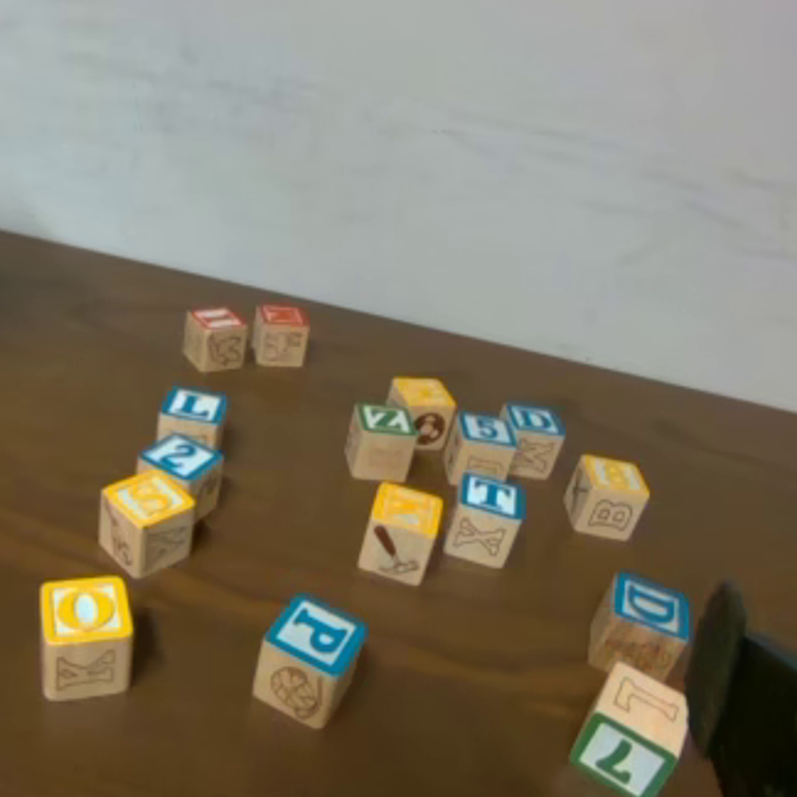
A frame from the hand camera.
Q1. Which side edge of the image is the green block at <616, 753> close to, left or right?
A1. Right

Q2. In a selfie-style mirrored version of this photo, is the green block at <616, 753> on the right side?
A2. No

